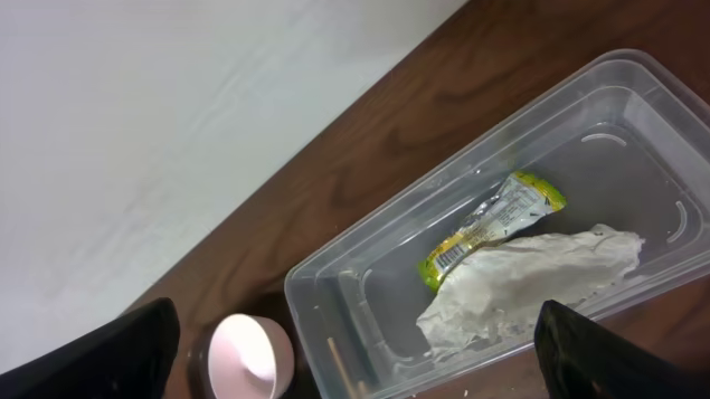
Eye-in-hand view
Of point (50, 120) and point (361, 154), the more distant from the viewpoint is point (361, 154).
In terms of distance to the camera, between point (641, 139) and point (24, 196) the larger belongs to point (24, 196).
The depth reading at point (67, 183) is 0.364 metres.
